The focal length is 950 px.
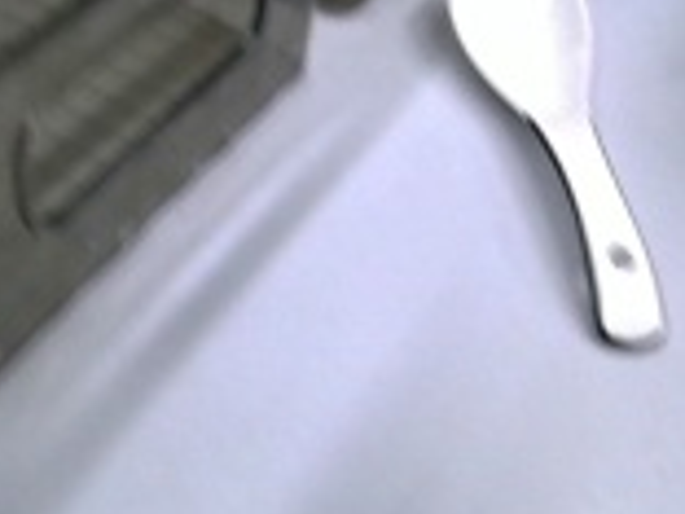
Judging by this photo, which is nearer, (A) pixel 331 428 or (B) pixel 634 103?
(A) pixel 331 428

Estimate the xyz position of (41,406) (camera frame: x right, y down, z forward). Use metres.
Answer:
(-0.064, 0.032, 0.198)

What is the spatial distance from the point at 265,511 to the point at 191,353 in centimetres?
4.0

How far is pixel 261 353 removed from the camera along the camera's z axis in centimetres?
21.4

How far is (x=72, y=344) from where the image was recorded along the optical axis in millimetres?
208

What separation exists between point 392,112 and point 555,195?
0.050 meters

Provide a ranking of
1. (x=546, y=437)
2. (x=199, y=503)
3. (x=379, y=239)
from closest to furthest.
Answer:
(x=199, y=503)
(x=546, y=437)
(x=379, y=239)

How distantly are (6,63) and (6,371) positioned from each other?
7.7 centimetres

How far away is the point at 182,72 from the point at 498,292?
4.24 inches

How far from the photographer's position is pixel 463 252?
0.241 m

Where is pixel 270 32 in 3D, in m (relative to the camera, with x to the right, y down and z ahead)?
(-0.019, -0.057, 0.240)

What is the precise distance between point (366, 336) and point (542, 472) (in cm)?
4.8

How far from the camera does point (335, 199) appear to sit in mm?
246

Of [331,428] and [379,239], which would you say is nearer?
[331,428]

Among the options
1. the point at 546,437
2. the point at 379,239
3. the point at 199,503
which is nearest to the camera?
the point at 199,503

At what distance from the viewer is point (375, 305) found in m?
0.227

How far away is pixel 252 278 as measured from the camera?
8.93 inches

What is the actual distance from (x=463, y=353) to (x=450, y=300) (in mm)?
15

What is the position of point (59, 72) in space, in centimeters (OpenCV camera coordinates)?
(-5.1, -3.3, 16.7)

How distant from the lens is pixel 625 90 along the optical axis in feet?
0.953

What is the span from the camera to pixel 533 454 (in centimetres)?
20.8

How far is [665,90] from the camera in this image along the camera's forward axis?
29.3 centimetres

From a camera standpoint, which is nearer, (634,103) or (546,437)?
(546,437)
